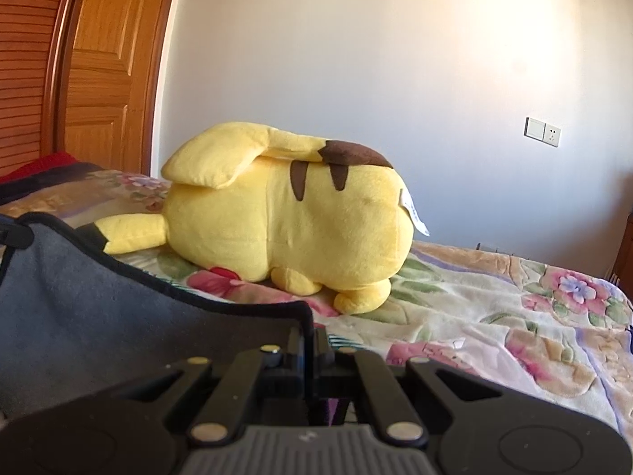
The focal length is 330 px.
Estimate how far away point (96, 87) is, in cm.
114.9
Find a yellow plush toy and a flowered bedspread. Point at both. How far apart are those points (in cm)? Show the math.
Yellow plush toy: pixel (311, 213), depth ≈ 43.0 cm
Flowered bedspread: pixel (545, 331), depth ≈ 42.2 cm
Offset across the image ≈ 41.2 cm
Depth offset = 43.0 − 42.2 = 0.8 cm
Distance = √(offset across the image² + depth offset²) = √(41.2² + 0.8²) = 41.2 cm
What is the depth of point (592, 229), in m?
1.088
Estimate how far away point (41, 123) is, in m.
0.599
